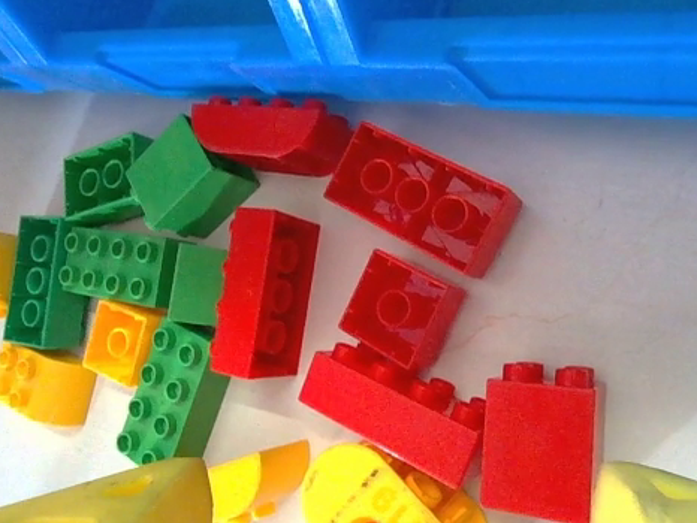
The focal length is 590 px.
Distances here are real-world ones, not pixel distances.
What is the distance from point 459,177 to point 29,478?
0.911ft

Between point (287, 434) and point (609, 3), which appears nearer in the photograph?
point (609, 3)

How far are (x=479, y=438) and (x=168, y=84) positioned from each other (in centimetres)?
19.1

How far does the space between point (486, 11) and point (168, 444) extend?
21.4cm

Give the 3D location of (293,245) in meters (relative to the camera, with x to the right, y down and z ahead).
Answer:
(-0.021, -0.006, 0.234)

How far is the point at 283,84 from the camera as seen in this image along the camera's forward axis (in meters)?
0.218

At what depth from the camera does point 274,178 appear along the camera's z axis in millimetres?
262

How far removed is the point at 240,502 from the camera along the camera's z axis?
0.212m

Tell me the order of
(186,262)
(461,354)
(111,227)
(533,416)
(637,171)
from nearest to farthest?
(533,416), (637,171), (461,354), (186,262), (111,227)

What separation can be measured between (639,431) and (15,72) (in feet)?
0.979

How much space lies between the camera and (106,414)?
0.296 meters

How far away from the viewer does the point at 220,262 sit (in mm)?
244

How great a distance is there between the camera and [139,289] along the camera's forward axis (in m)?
0.267

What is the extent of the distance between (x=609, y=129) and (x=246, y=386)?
176mm

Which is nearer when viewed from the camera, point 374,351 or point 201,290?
point 374,351

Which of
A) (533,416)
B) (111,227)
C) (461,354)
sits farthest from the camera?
(111,227)

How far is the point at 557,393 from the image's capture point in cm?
16.3

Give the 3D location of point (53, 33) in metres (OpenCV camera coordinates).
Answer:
(-0.122, -0.095, 0.255)

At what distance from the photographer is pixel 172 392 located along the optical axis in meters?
0.249

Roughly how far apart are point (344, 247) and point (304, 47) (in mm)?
83

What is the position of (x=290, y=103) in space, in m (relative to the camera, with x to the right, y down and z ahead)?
(-0.022, -0.060, 0.228)

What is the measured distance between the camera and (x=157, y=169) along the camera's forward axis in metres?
0.254

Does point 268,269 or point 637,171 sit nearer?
point 637,171
